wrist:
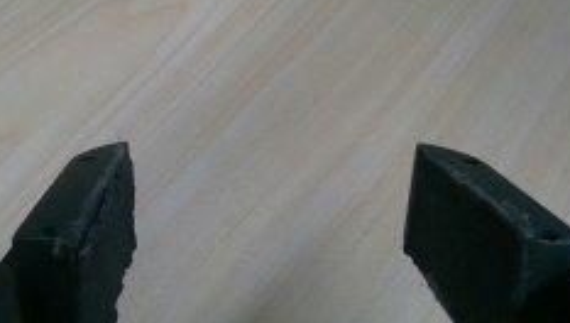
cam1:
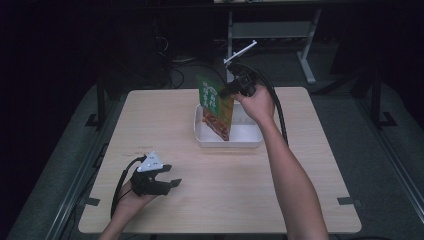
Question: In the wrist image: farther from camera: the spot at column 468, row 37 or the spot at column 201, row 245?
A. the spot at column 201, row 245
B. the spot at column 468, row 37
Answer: B

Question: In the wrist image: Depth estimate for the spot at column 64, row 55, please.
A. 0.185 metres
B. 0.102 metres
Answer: A

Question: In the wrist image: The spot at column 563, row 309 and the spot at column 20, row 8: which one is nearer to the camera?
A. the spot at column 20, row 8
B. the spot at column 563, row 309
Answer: B

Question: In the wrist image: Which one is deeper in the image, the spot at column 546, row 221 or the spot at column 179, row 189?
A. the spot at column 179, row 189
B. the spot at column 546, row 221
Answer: A

